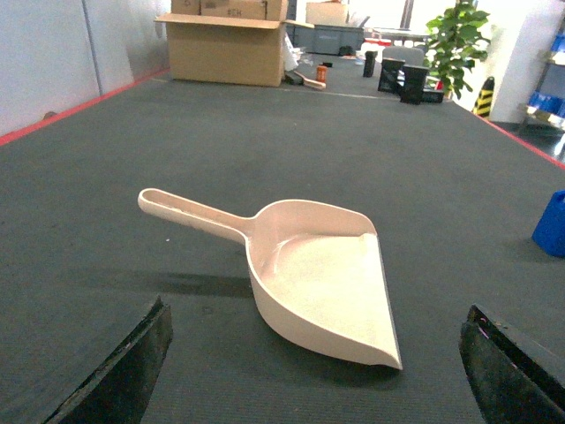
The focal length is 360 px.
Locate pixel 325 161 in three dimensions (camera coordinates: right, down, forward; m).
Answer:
(0.077, -0.131, 0.796)

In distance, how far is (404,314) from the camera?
380 millimetres

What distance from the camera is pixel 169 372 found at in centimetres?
30.9

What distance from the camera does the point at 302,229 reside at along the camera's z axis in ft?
1.654

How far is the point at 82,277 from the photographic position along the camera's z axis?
410 millimetres

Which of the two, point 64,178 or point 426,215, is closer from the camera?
point 426,215

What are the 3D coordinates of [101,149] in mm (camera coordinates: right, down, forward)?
(-437, -161, 815)

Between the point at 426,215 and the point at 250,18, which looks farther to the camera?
the point at 250,18

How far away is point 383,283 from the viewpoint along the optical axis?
414 mm

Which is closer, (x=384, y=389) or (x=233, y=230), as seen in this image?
(x=384, y=389)

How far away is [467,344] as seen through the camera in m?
0.098

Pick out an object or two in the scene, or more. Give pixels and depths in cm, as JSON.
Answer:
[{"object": "tray", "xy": [309, 275], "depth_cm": 43.3}]

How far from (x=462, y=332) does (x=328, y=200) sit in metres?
0.520

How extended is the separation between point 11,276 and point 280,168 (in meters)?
0.489

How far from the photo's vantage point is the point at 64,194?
0.600 m

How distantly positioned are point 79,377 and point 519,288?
0.476m

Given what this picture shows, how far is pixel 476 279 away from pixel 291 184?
1.191ft

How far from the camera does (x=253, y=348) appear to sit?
1.102 feet
